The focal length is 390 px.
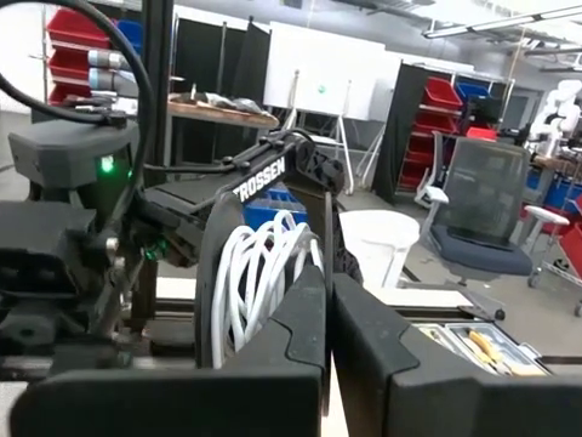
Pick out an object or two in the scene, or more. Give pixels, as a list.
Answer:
- coiled white cord (258,285)

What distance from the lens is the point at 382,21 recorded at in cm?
517.2

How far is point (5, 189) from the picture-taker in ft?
10.366

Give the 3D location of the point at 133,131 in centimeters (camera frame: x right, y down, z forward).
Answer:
(-10.7, -5.9, 26.7)

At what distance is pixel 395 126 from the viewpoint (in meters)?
4.650

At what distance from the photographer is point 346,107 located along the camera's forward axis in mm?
4933

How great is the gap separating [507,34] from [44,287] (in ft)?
20.685

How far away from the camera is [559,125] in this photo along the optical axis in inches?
119.89

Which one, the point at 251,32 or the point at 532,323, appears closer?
the point at 532,323

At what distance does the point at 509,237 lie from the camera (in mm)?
2390

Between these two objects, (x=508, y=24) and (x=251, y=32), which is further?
(x=508, y=24)

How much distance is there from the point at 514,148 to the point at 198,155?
247.7 centimetres

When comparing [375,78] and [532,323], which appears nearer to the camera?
[532,323]

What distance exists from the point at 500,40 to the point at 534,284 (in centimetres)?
367.3

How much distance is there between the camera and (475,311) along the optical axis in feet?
2.925

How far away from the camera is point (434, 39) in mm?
5269

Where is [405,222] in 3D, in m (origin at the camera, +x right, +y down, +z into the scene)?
(0.590, 0.022, 2.023)

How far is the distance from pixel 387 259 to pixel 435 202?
21.08 inches
